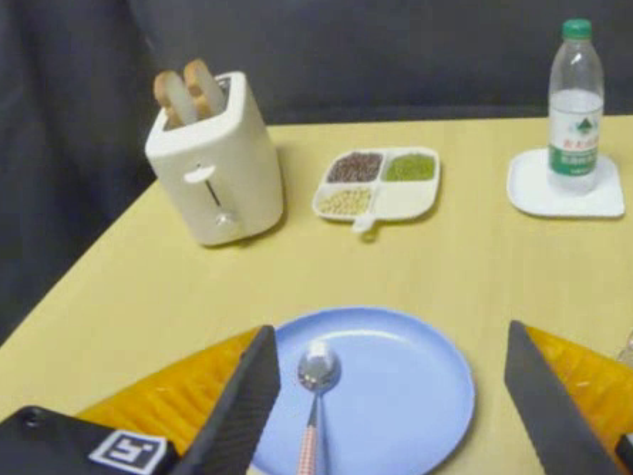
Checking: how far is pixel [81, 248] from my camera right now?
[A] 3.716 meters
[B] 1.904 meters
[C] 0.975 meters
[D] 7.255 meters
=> C
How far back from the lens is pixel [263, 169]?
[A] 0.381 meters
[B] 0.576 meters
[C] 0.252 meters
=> B
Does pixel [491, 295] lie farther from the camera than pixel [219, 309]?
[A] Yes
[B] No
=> B
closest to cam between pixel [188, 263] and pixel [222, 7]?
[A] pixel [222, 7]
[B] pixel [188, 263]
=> B
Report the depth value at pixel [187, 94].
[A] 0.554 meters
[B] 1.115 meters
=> A
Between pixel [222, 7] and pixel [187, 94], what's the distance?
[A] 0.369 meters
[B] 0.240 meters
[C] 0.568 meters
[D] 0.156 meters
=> A
